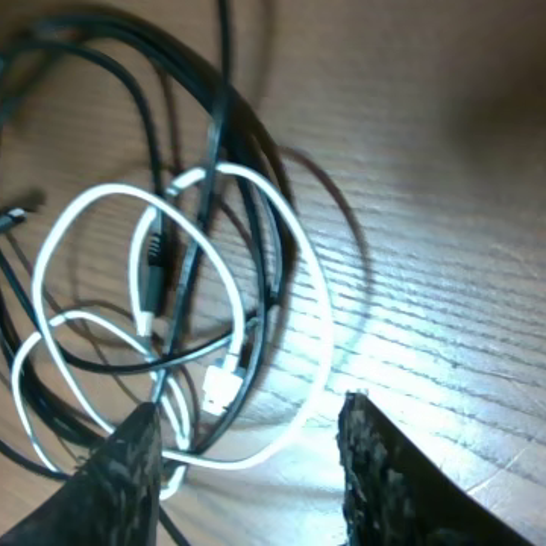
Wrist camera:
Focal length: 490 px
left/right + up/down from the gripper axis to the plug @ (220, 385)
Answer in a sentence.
The gripper should go 0.9 centimetres to the left and 5.3 centimetres down.
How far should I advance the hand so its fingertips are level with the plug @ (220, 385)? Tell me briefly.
Around 8.8 centimetres to go.
